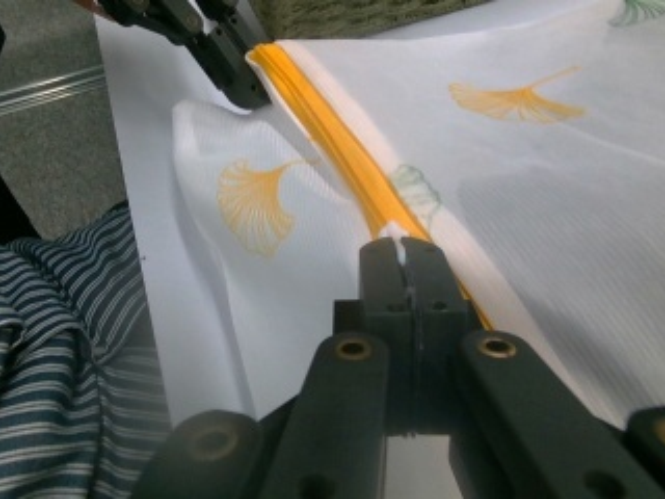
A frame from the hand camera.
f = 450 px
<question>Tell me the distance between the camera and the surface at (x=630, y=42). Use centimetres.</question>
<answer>27.5 centimeters</answer>
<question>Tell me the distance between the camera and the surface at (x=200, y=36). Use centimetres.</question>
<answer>21.7 centimeters</answer>
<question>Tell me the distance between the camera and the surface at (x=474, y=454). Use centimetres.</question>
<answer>6.5 centimeters</answer>
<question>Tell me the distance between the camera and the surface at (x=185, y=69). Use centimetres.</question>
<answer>30.9 centimeters</answer>
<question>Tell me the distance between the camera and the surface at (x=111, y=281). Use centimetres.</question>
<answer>34.1 centimeters</answer>
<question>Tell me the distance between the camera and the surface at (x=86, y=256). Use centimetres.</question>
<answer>36.4 centimeters</answer>
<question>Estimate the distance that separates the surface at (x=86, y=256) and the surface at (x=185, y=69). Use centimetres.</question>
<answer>16.8 centimeters</answer>
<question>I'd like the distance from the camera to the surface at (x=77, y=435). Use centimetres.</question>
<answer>24.2 centimeters</answer>
